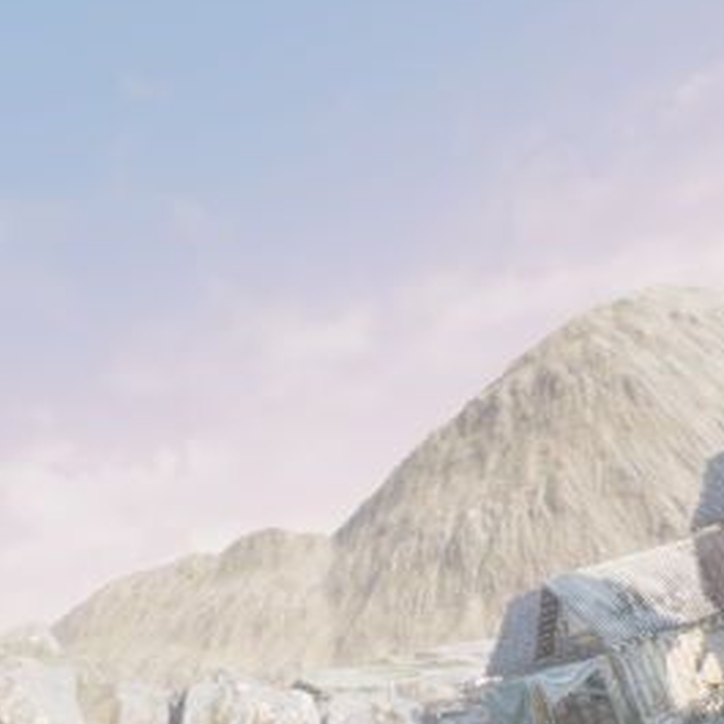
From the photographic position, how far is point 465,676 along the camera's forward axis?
48758 millimetres

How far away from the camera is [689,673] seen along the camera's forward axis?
31624 mm

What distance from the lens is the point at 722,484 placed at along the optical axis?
134 feet

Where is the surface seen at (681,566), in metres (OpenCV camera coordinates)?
(12.81, 8.59, 35.22)

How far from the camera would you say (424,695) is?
45578 millimetres

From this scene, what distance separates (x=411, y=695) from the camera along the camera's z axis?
4571 cm

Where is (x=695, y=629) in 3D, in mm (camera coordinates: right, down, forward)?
(12466, 10329, 32440)

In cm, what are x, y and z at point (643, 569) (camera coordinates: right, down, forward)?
(1119, 862, 3482)

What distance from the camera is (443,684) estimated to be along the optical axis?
4835cm

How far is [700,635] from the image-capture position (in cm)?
3254

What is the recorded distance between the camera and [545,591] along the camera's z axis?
33.6m

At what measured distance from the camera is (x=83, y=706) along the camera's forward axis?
39.2 metres
